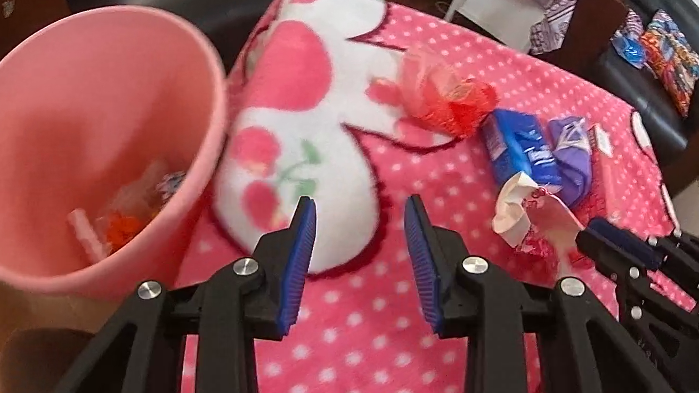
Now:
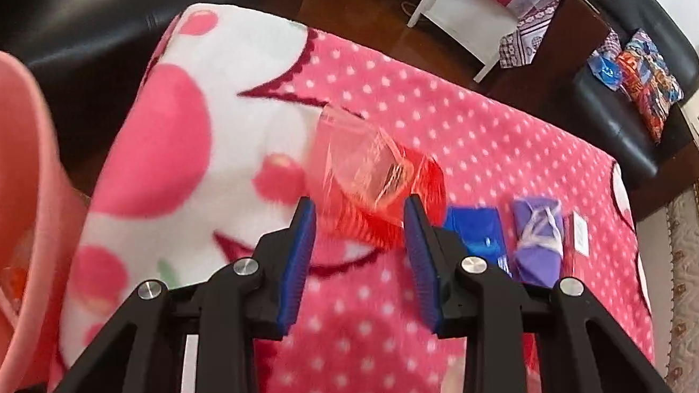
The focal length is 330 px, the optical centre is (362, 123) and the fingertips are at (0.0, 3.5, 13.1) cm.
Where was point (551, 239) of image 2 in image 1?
[580, 141]
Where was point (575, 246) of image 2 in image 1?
[599, 148]
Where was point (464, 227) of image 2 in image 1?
[513, 127]
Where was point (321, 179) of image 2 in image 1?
[413, 89]
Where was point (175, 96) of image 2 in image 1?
[301, 38]
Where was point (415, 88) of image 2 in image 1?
[466, 42]
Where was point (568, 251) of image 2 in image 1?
[595, 151]
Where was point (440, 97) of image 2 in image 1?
[485, 48]
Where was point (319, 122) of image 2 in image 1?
[404, 58]
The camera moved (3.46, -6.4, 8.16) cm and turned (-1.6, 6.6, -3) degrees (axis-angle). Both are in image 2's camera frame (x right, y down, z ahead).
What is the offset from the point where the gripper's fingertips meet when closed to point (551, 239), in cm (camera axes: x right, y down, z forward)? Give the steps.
In image 1: (580, 141)
Lens distortion: too large to triangulate
Depth ≈ 19.6 cm
Right of the camera ≈ 13.5 cm
Down from the camera ≈ 8.3 cm
Offset = (right, down, depth) − fingertips = (13.5, 8.3, 19.6) − (0.0, 3.5, 13.1) = (13.5, 4.8, 6.5) cm
Between the fingers? no
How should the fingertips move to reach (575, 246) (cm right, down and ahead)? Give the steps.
In image 1: (599, 148)
Lens distortion: too large to triangulate
Depth ≈ 18.9 cm
Right of the camera ≈ 15.3 cm
Down from the camera ≈ 8.9 cm
Offset = (right, down, depth) − fingertips = (15.3, 8.9, 18.9) − (0.0, 3.5, 13.1) = (15.3, 5.4, 5.8) cm
Between the fingers? no
